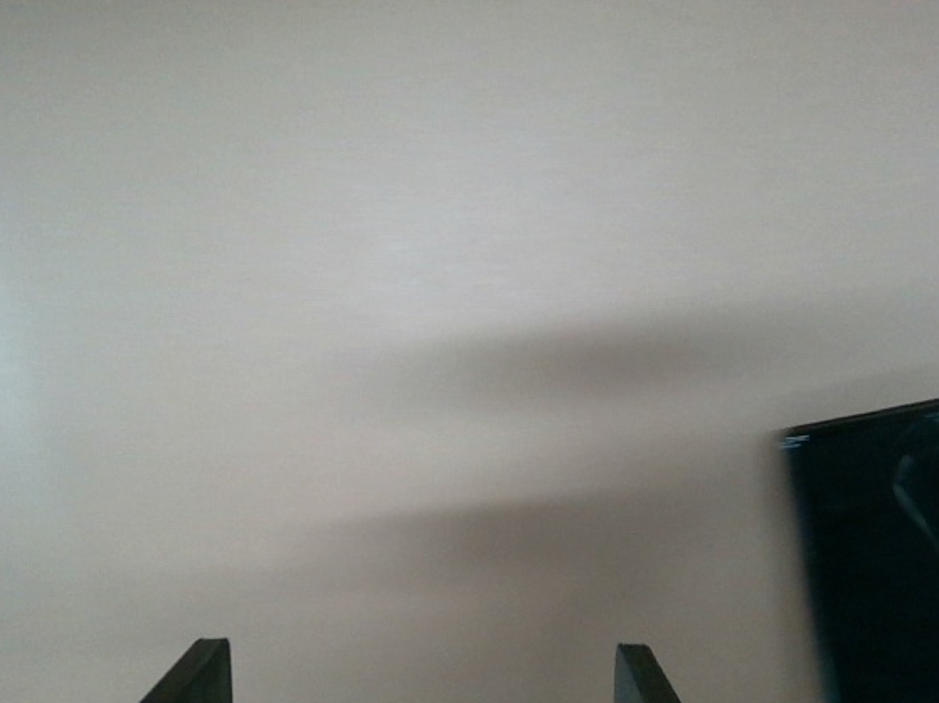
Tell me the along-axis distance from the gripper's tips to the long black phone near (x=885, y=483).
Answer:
Approx. 9.5 cm.
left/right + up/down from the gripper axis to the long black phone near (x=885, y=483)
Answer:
Go 17.6 cm to the right and 2.5 cm up.
